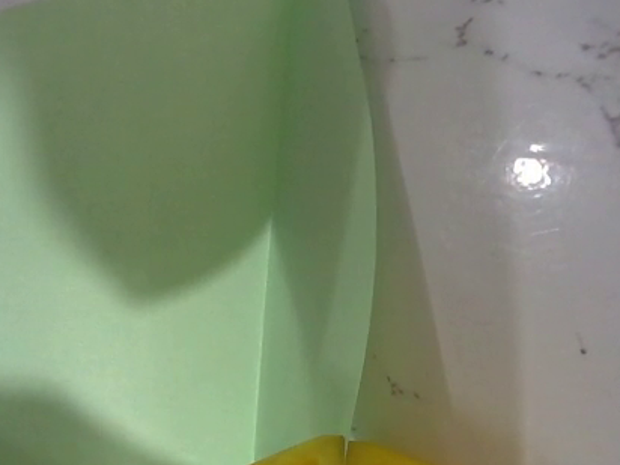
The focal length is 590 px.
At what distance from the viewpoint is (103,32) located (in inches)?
3.36

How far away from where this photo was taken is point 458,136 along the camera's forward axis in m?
0.077

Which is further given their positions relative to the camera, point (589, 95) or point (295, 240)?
point (295, 240)

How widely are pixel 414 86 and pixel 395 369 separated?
42mm

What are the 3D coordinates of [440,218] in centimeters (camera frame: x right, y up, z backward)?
(1.8, 0.2, -8.0)

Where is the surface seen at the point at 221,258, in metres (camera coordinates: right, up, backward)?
(-0.015, -0.004, -0.102)

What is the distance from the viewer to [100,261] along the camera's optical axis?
0.093 metres

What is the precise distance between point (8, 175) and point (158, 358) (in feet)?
0.124

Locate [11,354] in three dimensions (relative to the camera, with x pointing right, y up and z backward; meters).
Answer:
(-0.044, -0.018, -0.089)

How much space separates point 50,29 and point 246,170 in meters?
0.035

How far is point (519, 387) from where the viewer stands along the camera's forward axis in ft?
0.238

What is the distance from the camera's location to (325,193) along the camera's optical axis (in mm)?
94

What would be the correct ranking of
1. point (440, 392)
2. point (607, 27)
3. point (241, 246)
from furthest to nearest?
point (241, 246), point (440, 392), point (607, 27)

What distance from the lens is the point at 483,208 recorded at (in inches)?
2.93

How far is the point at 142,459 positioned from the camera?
0.103 metres

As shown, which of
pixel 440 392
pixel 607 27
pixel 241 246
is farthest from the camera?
pixel 241 246

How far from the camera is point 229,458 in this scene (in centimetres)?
11.2

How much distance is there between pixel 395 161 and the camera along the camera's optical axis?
85 mm

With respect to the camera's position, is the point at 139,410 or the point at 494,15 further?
the point at 139,410

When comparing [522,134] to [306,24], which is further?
[306,24]

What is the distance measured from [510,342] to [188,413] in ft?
0.197
